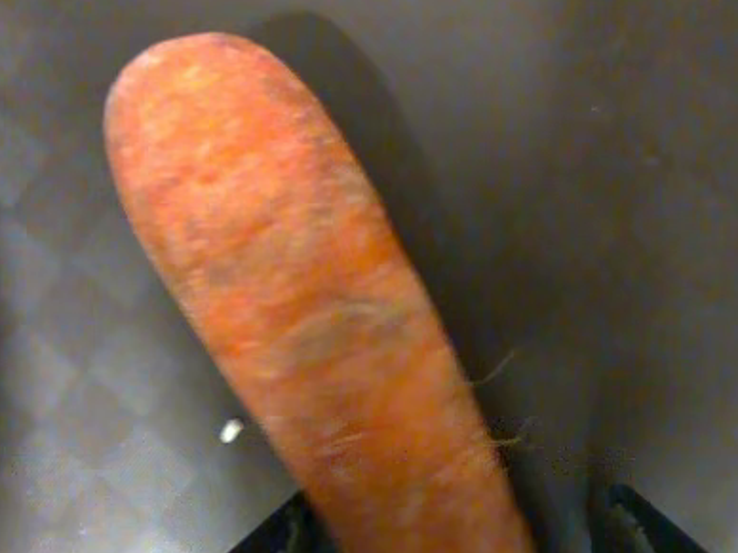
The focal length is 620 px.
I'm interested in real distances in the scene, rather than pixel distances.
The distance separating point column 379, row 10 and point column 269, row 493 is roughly 3.0 inches.
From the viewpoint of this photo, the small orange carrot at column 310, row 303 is 3.6 inches away.
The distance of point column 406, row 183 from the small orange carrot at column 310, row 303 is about 0.9 inches.
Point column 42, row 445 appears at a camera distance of 4.3 inches.
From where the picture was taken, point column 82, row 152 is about 4.1 inches away.
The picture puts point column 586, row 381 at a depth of 3.5 inches.
